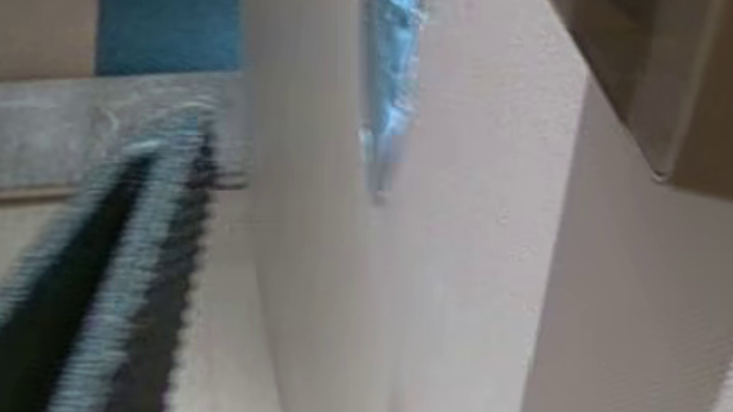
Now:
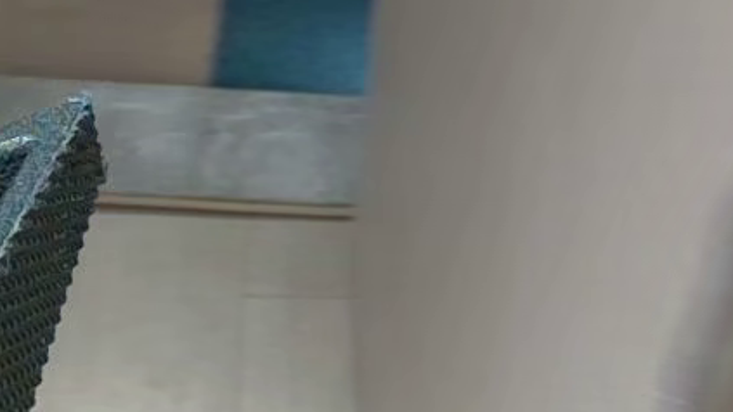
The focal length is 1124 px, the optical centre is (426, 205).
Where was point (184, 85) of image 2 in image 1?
[71, 78]
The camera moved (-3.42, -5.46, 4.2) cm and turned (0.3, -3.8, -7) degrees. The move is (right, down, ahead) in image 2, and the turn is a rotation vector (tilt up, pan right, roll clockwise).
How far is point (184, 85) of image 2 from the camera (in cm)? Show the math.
Same point in image 1: (71, 78)
Lens distortion: small
With the camera's turn undone = (71, 78) rotated by (-0.3, 3.8, 7) degrees = (169, 49)
Disparity in y = 49 - 85 = -36 px
Pixels from centre = 49 - 205 = -156 px
Depth = (focal length × move down - pixels from centre × move ahead) / disparity = (1124 × (-5.46) - (-156) × 4.2) / (-36) = (-6137.04 - (-655.2)) / (-36) = -5481.84 / (-36) = 152.3 cm
